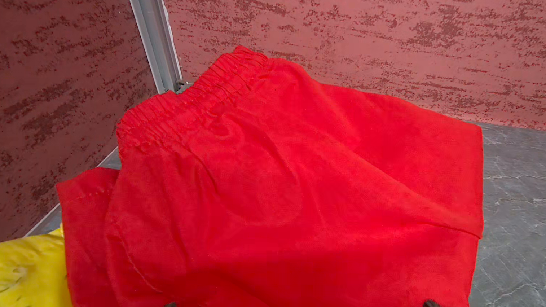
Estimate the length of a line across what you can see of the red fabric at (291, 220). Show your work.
Physical size ≈ 28.8 cm
Endpoints: (63, 220), (482, 220)
Apparent size = 482 − 63 = 419 px
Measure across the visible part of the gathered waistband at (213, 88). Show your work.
Physical size ≈ 15.8 cm
Endpoints: (119, 144), (267, 57)
Apparent size = √((267 − 119)² + (144 − 57)²) = 172 px
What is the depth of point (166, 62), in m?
0.415
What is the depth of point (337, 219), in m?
0.190
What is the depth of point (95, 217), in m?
0.144
